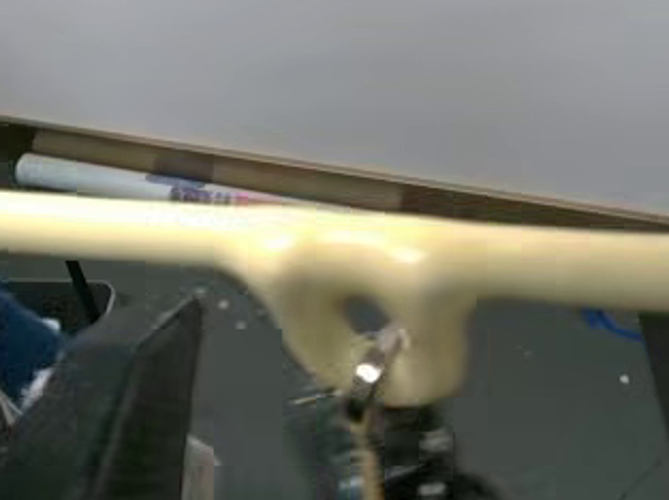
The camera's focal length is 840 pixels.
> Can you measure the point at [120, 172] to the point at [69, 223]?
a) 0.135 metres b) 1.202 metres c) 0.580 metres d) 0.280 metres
b
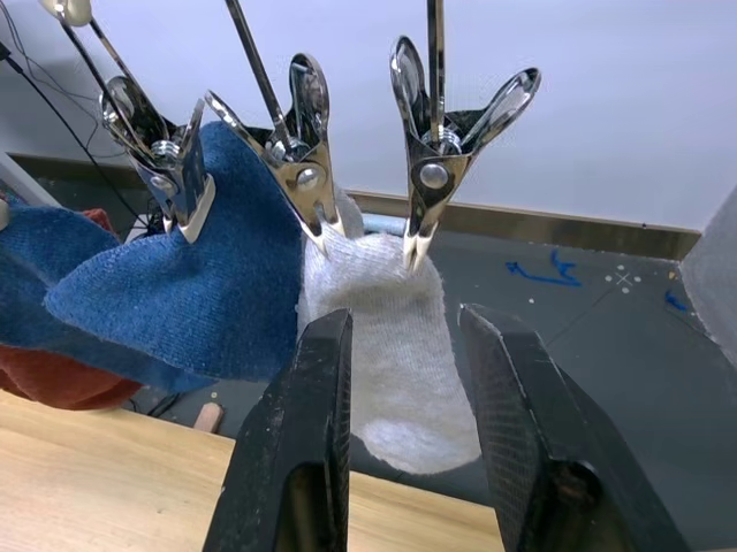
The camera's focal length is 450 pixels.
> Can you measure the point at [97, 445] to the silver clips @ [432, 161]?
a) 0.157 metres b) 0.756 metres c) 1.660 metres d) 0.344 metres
d
